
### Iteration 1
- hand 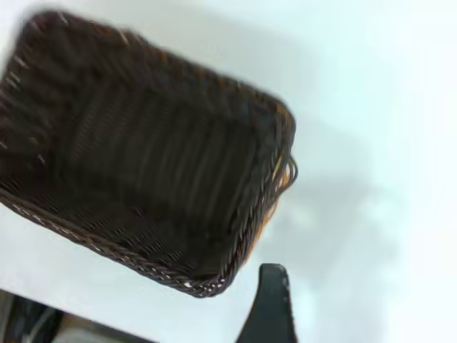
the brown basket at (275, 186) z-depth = 411 mm

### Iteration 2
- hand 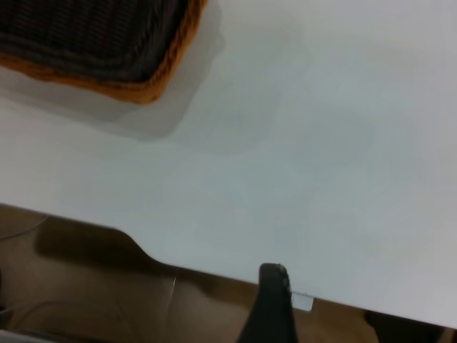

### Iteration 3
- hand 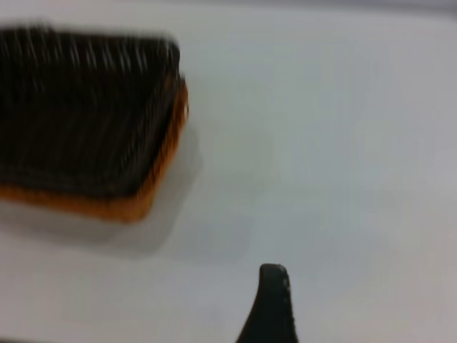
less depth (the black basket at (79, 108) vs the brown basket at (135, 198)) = the brown basket
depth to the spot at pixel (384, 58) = 637 mm
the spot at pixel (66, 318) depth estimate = 459 mm
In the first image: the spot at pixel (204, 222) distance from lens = 518 mm
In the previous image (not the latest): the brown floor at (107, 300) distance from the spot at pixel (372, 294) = 882 mm
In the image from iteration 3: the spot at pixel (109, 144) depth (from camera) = 548 mm
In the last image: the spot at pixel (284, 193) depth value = 529 mm
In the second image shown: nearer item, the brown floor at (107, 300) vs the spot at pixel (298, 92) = the spot at pixel (298, 92)
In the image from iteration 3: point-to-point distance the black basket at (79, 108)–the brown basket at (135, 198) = 193 mm
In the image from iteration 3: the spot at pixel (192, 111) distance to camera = 596 mm
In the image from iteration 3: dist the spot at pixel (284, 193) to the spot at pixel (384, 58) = 272 mm
